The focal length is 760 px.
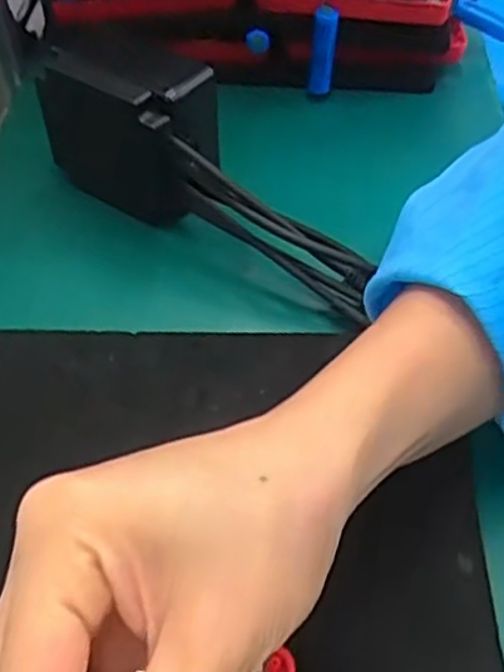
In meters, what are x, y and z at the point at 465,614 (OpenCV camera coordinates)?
(0.074, 0.097, 0.265)

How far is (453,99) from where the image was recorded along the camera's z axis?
0.486 meters

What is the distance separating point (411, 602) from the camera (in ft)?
0.876

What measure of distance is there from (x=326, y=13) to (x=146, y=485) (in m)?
0.345

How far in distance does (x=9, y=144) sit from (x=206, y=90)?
125mm

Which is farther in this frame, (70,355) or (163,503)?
(70,355)

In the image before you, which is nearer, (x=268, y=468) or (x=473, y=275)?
(x=268, y=468)

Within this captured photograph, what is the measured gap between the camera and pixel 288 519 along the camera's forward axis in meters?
0.187

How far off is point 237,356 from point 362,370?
11.5cm

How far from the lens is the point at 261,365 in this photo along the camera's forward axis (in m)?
0.335

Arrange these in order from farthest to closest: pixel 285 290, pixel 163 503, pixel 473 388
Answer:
pixel 285 290
pixel 473 388
pixel 163 503

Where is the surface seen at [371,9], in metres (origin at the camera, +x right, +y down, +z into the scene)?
(0.071, -0.195, 0.441)

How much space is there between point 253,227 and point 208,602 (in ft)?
0.703

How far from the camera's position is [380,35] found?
453mm

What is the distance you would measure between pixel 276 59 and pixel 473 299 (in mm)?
294

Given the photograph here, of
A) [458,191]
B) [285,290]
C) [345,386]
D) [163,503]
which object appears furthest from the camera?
[285,290]

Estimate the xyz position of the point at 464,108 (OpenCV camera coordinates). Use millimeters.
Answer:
(140, -150, 488)

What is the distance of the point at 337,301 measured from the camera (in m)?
0.355

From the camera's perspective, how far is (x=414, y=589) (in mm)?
269

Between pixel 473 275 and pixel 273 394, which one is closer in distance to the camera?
pixel 473 275

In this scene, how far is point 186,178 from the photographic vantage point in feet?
1.220

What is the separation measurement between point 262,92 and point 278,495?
35.2 centimetres

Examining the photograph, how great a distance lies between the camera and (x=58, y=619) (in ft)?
0.548
